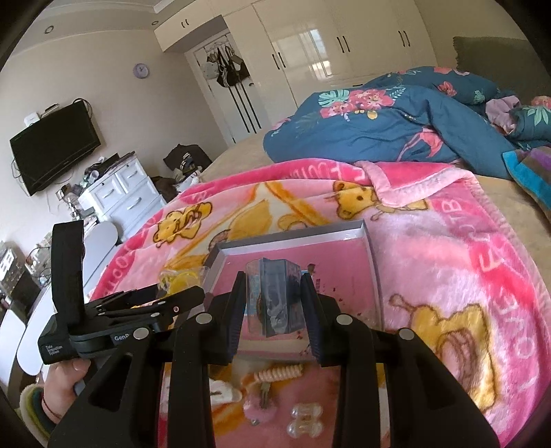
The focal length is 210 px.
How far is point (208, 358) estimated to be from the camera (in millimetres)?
61

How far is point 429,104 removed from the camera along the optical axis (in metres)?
0.35

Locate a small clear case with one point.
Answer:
[274, 298]

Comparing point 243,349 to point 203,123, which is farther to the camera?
point 203,123

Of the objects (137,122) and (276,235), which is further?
(137,122)

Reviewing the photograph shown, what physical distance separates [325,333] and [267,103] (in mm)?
2747

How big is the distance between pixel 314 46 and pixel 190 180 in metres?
2.05

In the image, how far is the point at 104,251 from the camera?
1031mm

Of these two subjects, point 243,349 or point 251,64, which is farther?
point 251,64

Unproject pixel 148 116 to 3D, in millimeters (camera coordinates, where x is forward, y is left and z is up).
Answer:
(1838, 1409, 1229)

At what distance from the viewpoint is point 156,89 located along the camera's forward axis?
190.1 cm

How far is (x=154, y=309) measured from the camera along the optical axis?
137mm

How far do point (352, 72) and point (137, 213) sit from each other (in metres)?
2.61

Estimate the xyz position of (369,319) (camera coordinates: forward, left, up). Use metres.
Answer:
(0.233, -0.123, -0.120)

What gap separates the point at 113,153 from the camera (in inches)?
56.97

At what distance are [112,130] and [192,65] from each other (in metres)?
2.00

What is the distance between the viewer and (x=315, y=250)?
376 millimetres

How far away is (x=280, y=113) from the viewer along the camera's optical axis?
238.5 centimetres
